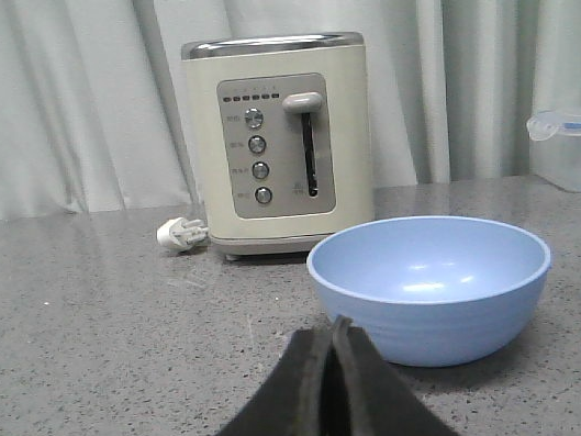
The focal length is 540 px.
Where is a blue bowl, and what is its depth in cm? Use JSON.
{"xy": [440, 290], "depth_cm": 35.5}
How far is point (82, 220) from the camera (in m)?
0.67
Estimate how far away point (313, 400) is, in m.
0.09
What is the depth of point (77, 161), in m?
0.69
